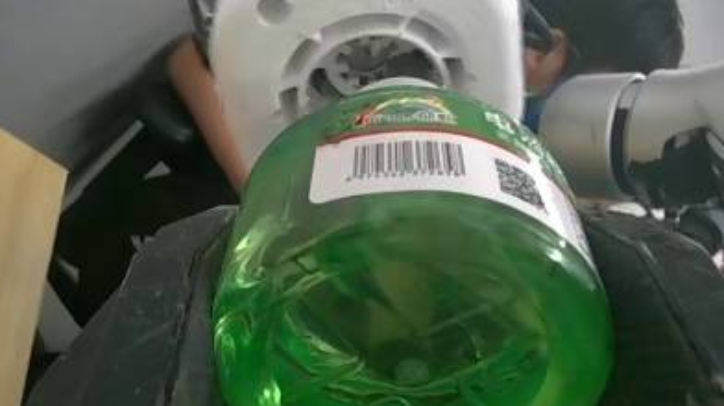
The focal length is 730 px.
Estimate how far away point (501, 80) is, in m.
0.121
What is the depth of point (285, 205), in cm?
7.5
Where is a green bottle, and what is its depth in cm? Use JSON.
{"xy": [410, 316], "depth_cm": 8.2}
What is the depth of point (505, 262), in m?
0.077
